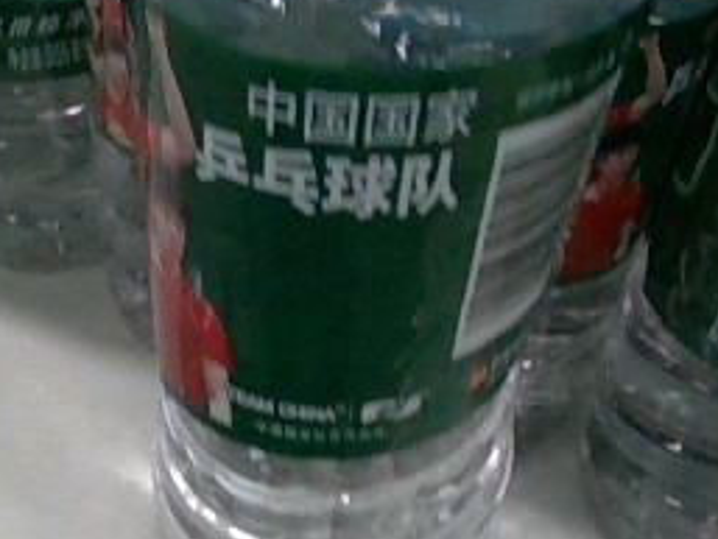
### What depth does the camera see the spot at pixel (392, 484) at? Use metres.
~0.146 metres

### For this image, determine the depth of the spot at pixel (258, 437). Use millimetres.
~136 millimetres

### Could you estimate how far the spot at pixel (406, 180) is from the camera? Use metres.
~0.113 metres

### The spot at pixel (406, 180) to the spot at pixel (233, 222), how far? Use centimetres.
~1.8 centimetres

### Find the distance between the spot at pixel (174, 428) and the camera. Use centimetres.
~15.1 centimetres

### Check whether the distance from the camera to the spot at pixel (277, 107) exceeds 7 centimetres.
yes

